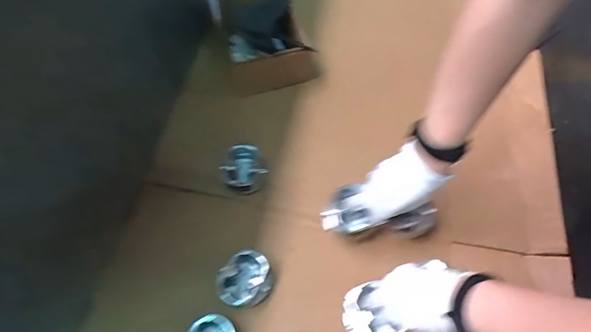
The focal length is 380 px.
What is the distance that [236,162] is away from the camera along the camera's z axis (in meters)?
0.668

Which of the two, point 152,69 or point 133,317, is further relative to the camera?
point 152,69

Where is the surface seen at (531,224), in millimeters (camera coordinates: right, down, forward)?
(396, 98, 644)

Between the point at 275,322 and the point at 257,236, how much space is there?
132 mm

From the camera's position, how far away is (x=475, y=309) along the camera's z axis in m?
0.349

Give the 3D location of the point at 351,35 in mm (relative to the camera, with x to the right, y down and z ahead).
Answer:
(126, -295, 866)

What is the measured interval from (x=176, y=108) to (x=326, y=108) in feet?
1.073

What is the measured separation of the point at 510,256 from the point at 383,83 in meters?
0.454

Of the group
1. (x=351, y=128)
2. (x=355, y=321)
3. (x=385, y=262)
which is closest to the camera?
(x=355, y=321)

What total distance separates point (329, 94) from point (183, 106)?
319mm

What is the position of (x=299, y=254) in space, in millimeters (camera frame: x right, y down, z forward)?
(6, 139, 600)

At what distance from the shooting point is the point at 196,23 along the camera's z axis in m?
0.689

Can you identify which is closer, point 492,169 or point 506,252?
point 506,252

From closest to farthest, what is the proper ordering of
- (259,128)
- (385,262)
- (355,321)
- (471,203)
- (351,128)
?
(355,321), (385,262), (471,203), (259,128), (351,128)

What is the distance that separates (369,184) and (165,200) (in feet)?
1.070

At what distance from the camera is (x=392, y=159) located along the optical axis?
51.8cm

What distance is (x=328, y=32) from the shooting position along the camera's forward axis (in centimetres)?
87.0

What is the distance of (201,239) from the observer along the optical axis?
59.6cm

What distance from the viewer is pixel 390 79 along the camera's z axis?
888 mm

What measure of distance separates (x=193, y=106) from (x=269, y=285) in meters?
0.351

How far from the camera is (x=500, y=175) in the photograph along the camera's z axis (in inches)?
27.19

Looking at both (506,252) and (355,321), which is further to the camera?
(506,252)

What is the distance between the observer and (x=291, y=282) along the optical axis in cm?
57.6
